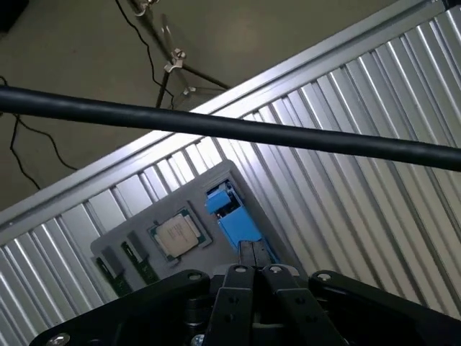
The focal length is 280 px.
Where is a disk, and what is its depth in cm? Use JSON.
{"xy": [235, 224], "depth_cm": 18.9}
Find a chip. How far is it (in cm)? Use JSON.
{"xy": [176, 234], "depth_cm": 33.2}
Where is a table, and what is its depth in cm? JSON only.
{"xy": [360, 194], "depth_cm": 35.2}
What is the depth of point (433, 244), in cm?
35.6
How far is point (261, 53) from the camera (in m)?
1.208
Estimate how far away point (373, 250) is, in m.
0.356
